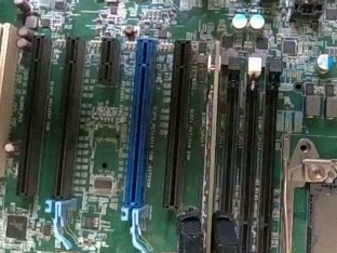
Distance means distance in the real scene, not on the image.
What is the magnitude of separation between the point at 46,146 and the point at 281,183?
12.9 centimetres

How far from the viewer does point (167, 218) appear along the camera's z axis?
0.750ft

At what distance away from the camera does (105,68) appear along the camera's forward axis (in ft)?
0.753

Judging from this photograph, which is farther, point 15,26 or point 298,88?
point 15,26

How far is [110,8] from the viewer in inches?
9.58

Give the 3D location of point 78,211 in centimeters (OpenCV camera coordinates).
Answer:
(-4.9, 4.6, 23.5)

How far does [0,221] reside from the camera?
0.788ft

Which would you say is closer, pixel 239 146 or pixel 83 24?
pixel 239 146

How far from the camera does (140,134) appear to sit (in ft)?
0.738

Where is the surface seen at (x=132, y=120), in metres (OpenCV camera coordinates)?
(-0.019, -0.003, 0.228)

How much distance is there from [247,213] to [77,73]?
118 mm

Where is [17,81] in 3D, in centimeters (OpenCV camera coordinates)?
(-8.7, -2.6, 24.4)

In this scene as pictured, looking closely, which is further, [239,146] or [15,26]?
[15,26]

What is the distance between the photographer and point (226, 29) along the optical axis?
23.4 centimetres

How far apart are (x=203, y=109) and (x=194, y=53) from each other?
0.105ft

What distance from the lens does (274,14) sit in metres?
0.231

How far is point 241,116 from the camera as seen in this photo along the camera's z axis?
0.738ft

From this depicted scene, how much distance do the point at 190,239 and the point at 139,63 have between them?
118 mm

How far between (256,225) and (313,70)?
8.7cm

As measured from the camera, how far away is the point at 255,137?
0.733 ft

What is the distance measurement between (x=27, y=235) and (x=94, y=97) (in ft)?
0.278
